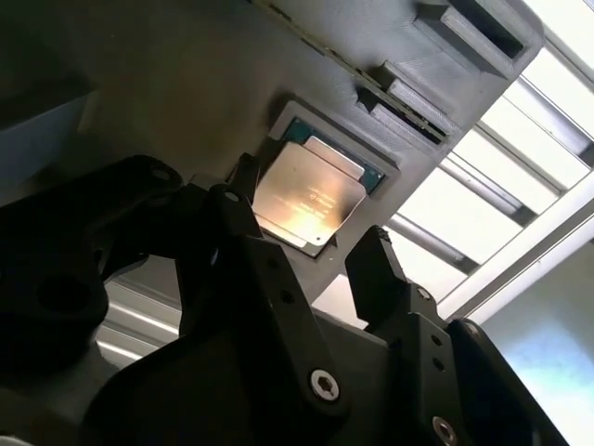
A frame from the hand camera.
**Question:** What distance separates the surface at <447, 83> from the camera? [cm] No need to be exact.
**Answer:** The surface at <447, 83> sits about 15 centimetres away.

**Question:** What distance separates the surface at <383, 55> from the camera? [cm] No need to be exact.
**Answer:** The surface at <383, 55> sits about 14 centimetres away.

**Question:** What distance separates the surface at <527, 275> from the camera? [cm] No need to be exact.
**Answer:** The surface at <527, 275> sits about 21 centimetres away.

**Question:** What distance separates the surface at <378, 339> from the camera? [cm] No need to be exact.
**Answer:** The surface at <378, 339> sits about 9 centimetres away.

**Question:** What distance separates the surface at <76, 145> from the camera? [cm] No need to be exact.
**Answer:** The surface at <76, 145> sits about 16 centimetres away.

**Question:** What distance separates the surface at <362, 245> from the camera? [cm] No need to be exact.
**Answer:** The surface at <362, 245> sits about 15 centimetres away.

